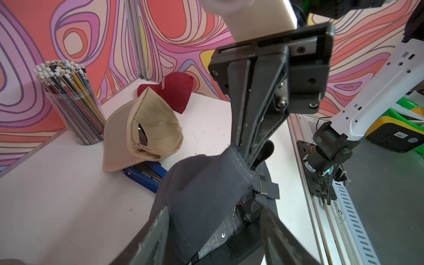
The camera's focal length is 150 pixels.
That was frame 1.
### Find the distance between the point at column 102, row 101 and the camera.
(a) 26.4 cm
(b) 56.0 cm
(b)

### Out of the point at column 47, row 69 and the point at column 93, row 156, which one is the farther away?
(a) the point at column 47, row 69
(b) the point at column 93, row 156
(b)

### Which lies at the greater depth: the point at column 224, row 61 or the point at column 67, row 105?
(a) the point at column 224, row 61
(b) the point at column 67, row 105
(b)

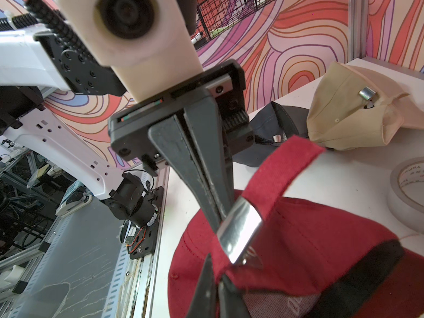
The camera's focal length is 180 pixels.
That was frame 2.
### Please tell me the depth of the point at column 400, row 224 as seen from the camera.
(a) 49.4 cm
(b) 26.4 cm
(b)

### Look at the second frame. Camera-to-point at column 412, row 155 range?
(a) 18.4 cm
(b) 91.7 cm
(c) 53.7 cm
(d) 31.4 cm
(d)

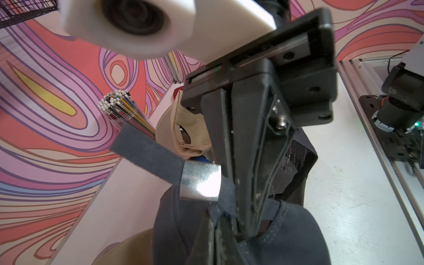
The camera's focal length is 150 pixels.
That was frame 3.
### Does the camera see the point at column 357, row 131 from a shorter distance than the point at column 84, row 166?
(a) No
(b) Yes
(b)

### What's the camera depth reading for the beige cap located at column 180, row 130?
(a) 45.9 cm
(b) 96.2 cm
(a)

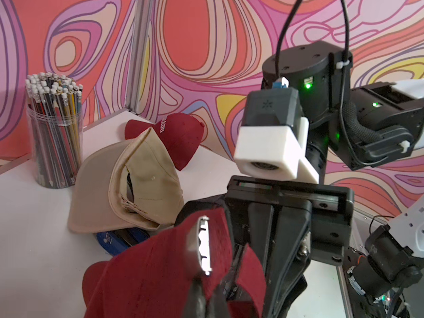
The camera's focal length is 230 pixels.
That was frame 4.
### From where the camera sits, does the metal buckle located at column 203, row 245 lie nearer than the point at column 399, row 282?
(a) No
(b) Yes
(b)

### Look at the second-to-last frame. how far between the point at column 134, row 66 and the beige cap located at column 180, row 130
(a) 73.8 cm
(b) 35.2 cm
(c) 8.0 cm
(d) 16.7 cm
(b)

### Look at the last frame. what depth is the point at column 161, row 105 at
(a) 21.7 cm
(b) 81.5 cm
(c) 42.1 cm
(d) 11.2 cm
(b)

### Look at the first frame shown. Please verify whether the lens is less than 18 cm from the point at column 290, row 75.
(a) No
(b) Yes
(b)

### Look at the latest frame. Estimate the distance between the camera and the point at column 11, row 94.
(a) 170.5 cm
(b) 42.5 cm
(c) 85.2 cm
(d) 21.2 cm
(b)

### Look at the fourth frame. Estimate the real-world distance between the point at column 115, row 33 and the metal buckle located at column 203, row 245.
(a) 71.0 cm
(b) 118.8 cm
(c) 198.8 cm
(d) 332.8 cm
(a)

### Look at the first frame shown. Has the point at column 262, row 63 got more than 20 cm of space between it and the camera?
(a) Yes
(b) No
(b)

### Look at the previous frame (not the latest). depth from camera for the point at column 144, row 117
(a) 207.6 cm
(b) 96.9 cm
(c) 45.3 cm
(c)

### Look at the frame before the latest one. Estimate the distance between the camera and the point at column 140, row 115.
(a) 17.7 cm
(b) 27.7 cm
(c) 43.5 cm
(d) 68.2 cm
(c)

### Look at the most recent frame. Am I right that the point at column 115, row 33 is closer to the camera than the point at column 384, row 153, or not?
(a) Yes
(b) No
(b)

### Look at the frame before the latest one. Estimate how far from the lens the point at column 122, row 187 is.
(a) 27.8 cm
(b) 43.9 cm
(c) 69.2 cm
(b)

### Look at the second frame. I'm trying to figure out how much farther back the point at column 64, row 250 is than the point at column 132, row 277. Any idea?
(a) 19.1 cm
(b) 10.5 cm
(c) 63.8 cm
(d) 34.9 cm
(a)

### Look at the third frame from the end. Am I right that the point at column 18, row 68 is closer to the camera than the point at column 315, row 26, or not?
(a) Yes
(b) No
(a)

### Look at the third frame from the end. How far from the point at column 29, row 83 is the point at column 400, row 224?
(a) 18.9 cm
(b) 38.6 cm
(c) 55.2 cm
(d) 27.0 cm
(c)

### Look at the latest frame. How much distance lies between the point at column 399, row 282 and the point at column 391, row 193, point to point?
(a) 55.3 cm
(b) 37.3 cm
(b)

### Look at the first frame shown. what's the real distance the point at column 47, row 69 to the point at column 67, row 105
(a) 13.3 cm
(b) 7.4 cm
(b)

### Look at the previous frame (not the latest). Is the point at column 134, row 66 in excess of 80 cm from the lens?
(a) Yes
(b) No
(b)

